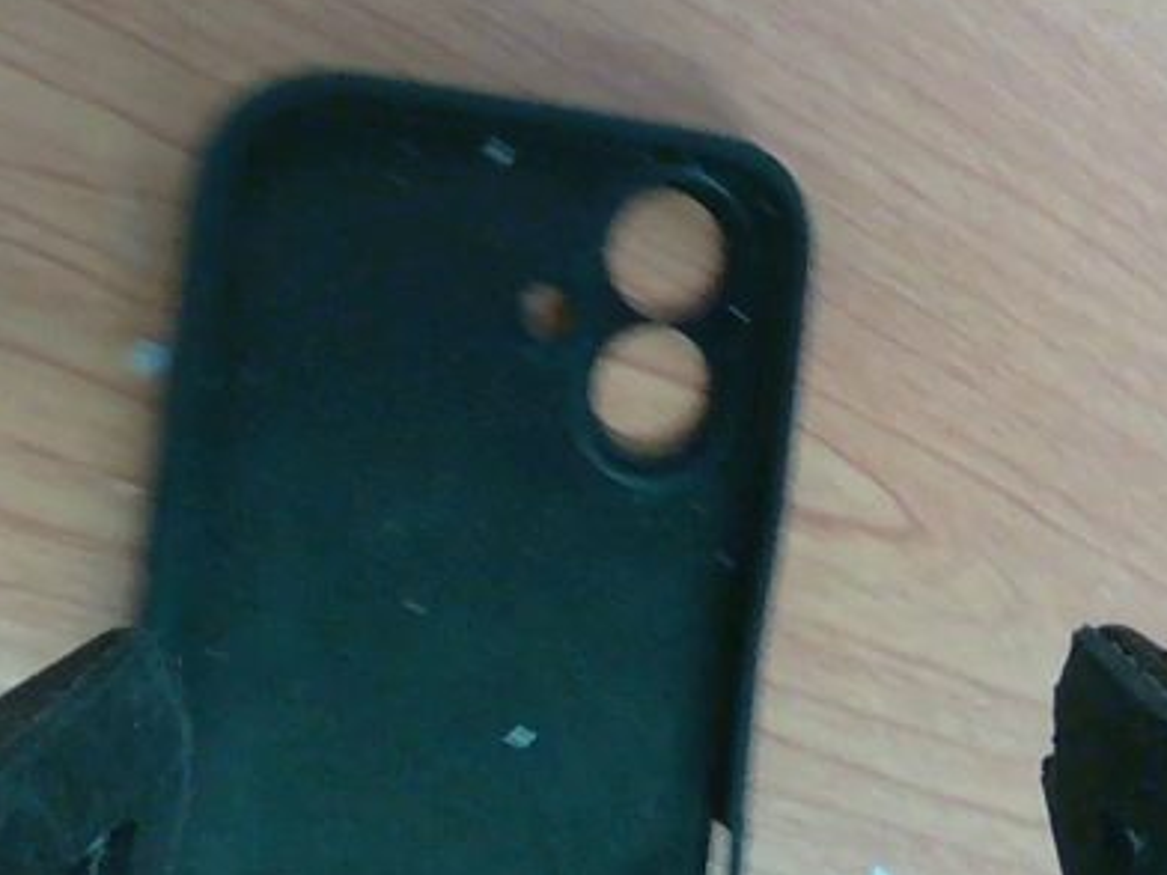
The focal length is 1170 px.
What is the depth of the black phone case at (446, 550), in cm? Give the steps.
Physical span ≈ 7.9 cm
Opposite edges: (156, 518), (765, 587)
Span in pixels = √((765 − 156)² + (587 − 518)²) = 613 px
Distance = focal length × physical span ÷ span in pixels = 1170 × 7.9 ÷ 613 = 15.1 cm
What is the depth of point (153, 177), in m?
0.13
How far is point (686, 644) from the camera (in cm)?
15.4
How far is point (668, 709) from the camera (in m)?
0.15
